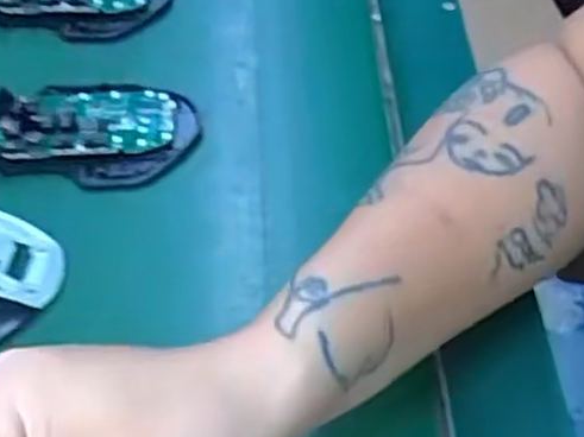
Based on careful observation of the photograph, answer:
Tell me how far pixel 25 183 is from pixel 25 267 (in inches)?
2.46

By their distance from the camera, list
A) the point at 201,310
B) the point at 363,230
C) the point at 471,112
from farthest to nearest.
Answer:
the point at 201,310 > the point at 471,112 > the point at 363,230

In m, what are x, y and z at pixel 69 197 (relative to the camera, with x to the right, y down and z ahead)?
(-0.115, -0.011, 0.434)

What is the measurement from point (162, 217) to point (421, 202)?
0.157 m

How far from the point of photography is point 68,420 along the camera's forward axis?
0.232 metres

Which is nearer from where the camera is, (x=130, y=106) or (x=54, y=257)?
(x=54, y=257)

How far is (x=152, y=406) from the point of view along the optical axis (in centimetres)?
23.6

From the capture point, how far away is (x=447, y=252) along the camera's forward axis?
1.007 ft

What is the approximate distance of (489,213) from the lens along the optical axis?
0.319 metres

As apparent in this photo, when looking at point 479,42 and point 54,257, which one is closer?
point 54,257

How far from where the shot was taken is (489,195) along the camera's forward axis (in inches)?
12.59

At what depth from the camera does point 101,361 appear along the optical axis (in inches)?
9.68

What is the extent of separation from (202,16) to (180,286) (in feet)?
0.659

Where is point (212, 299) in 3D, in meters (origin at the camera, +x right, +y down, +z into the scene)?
(-0.038, 0.039, 0.395)

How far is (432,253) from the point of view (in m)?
0.303

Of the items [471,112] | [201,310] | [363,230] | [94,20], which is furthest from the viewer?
[94,20]

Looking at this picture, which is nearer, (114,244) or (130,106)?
(114,244)

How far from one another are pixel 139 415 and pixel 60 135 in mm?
247

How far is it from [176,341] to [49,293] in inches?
2.51

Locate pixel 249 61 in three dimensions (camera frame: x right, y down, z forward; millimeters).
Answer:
(-25, -93, 496)

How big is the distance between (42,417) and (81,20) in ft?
1.117

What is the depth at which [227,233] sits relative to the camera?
1.361ft

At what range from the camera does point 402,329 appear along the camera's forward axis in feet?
0.966
